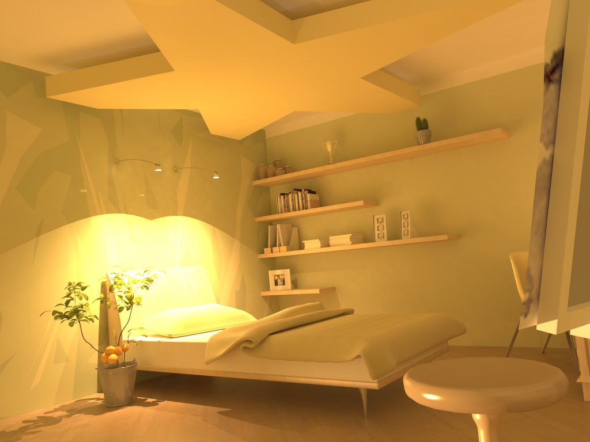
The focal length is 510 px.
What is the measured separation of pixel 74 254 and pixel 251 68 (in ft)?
6.21

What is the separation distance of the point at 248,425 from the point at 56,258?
1.95 meters

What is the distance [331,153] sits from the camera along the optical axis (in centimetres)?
517

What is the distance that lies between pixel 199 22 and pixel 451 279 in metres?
3.09

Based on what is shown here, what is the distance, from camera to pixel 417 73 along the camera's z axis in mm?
4454

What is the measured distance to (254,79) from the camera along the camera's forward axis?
3601 mm

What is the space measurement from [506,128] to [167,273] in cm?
313

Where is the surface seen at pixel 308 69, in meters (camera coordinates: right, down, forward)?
(0.09, -1.04, 3.50)

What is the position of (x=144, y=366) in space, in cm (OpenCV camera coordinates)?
(-106, 104, 363)

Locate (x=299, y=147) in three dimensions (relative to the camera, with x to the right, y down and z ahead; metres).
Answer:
(0.05, -0.81, 5.57)

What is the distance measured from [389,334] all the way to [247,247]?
2.86 meters

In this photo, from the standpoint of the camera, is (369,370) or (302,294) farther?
(302,294)

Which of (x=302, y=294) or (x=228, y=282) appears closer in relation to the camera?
(x=228, y=282)

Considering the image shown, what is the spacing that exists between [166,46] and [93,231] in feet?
5.51

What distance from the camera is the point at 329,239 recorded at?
5.24m

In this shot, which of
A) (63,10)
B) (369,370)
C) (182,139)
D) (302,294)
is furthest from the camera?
(302,294)

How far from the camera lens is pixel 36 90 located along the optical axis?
371 cm

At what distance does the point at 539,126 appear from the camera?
4.16m

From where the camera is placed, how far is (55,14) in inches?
118

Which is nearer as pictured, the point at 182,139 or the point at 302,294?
the point at 182,139

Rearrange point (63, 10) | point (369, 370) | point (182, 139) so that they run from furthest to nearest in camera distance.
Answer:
point (182, 139), point (63, 10), point (369, 370)

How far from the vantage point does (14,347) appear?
11.1 ft

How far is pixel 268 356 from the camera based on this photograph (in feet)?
9.46
